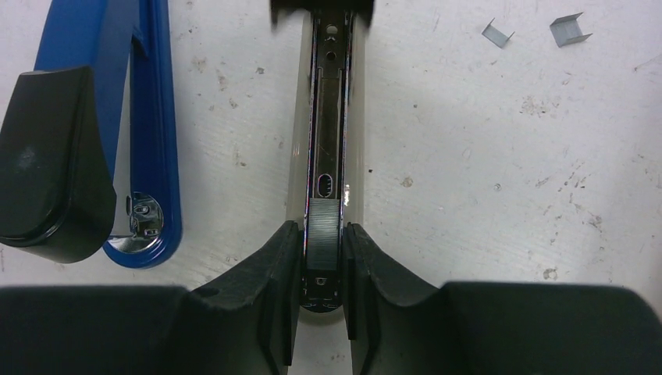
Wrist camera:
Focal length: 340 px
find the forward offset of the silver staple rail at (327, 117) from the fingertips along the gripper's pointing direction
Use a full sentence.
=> The approach-axis offset between the TCP and the silver staple rail at (327, 117) is 1.2 inches.
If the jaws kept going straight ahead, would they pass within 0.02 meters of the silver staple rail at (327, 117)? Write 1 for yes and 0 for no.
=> 0
